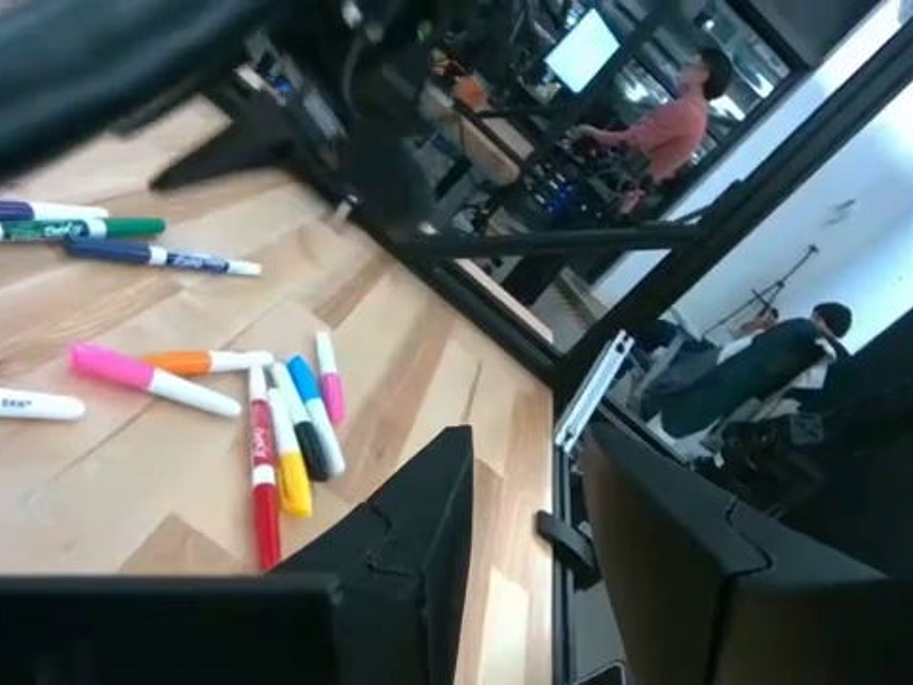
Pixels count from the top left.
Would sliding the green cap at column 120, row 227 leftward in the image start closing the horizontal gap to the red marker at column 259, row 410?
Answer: No
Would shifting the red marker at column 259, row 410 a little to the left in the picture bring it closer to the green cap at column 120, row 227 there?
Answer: Yes
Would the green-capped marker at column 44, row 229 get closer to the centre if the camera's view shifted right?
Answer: No
